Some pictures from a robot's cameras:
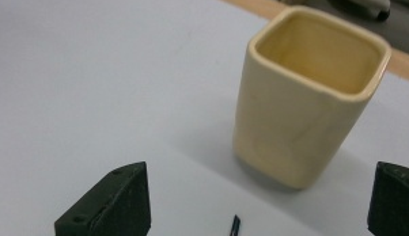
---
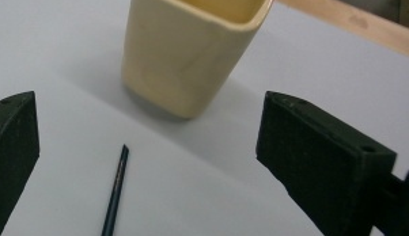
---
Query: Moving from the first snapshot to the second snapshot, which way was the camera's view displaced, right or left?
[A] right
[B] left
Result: [A]
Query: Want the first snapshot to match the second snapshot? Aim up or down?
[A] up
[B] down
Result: [B]
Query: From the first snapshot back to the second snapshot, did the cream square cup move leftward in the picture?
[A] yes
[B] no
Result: [A]
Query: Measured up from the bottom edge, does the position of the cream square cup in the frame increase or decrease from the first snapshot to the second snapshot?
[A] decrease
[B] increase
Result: [B]
